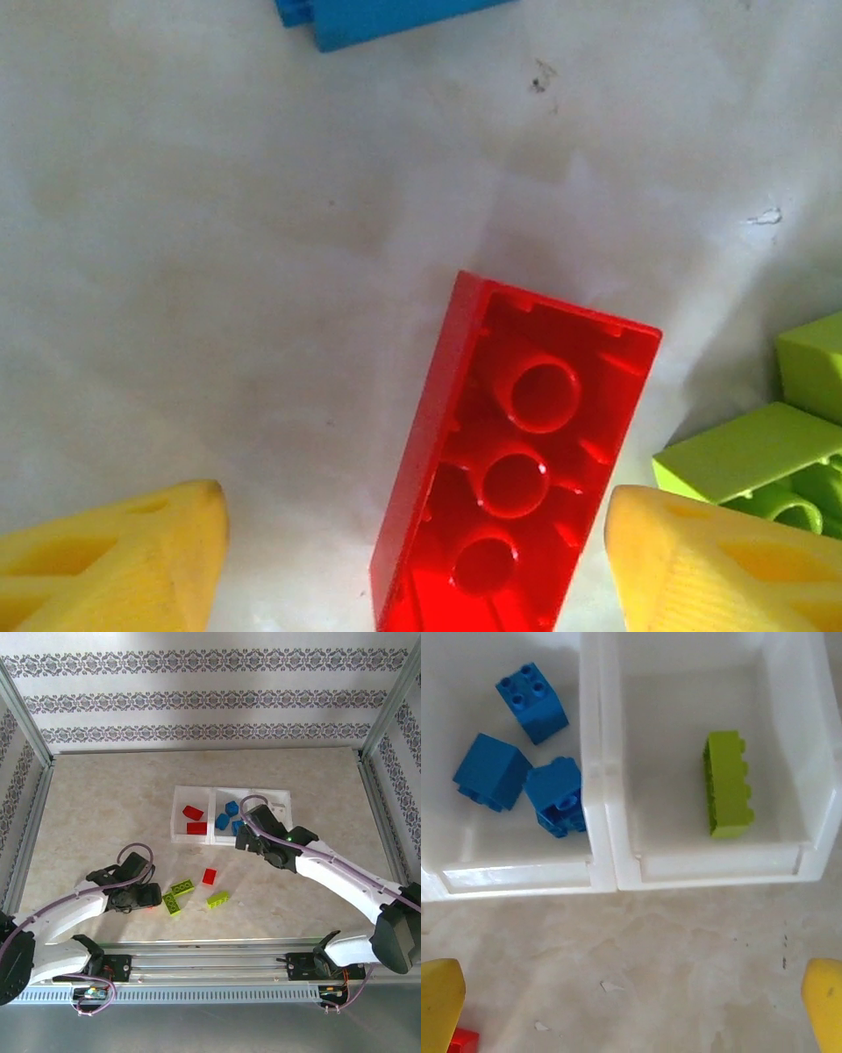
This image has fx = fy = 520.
Q: how far left-right is the upturned red brick at (x=513, y=448) relative to the hand
Measure in mm.
A: right: 17
Q: Vertical offset of the upturned red brick at (x=513, y=448) w.r.t. gripper axis, tool frame. Measure in mm.
A: up: 12
